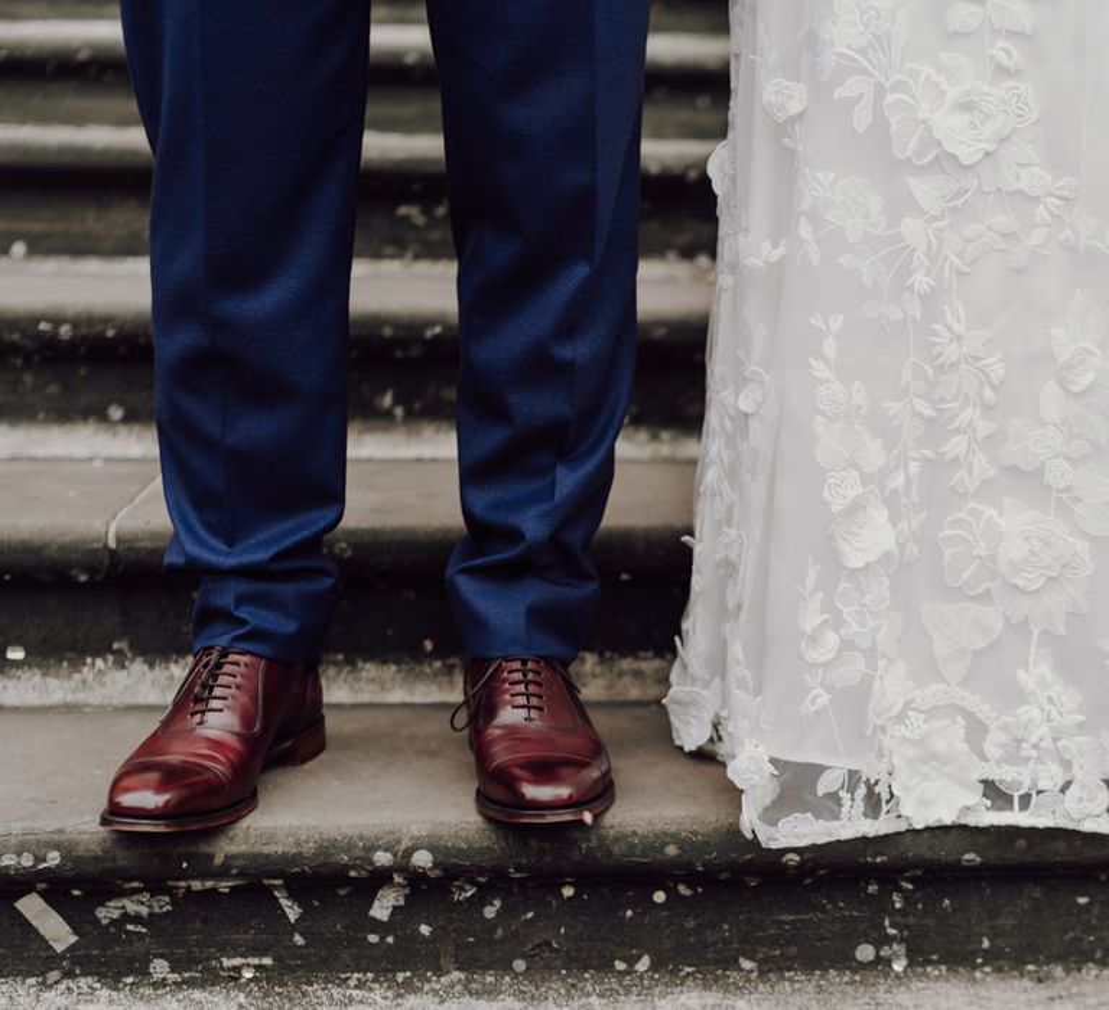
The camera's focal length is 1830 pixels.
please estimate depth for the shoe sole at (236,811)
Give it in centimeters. ~131.8 centimeters.
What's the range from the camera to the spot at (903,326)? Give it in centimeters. ~129.8 centimeters.
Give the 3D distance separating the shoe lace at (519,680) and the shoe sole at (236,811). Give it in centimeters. ~22.7 centimeters.
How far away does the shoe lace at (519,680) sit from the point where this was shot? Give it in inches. ~53.7 inches.
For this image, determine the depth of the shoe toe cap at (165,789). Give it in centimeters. ~128.4 centimeters.
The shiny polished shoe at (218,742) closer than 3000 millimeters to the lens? Yes.
